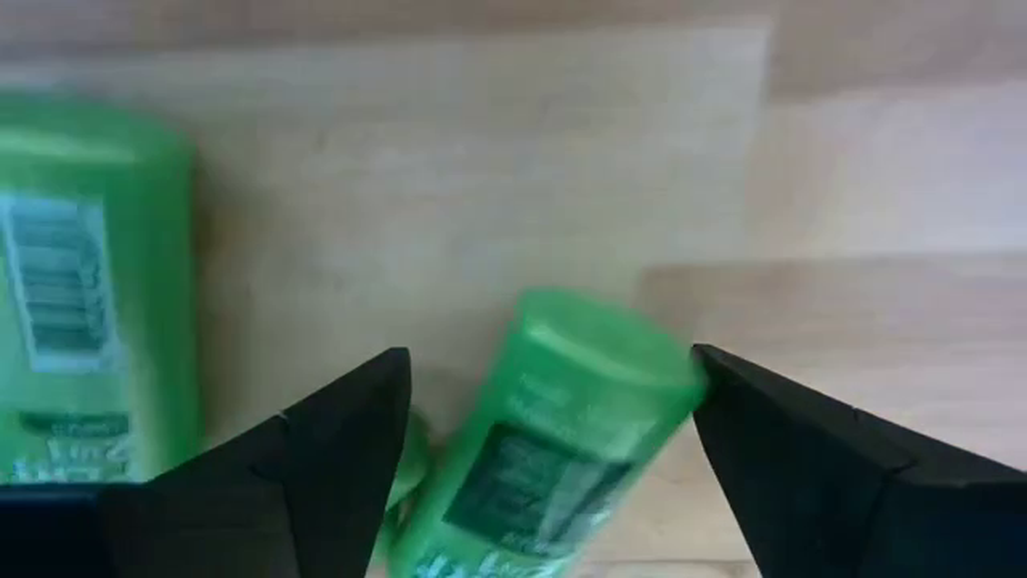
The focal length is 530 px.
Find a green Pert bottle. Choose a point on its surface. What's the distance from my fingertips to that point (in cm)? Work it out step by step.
Where the fingertips would meet: at (562, 377), depth ~ 10.9 cm
Green Pert bottle: at (594, 390), depth ~ 9.0 cm
Ahead = object depth - fingertip depth = 9.0 - 10.9 = -1.9 cm
Right of the fingertips ~ 0.4 cm
Down from the fingertips ~ -0.1 cm
Straight-line distance = sqrt(ahead**2 + right**2 + down**2) = sqrt((-1.9)**2 + 0.4**2 + (-0.1)**2) = 1.9 cm
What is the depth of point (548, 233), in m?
0.10
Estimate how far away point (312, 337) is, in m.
0.12
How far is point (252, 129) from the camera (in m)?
0.10
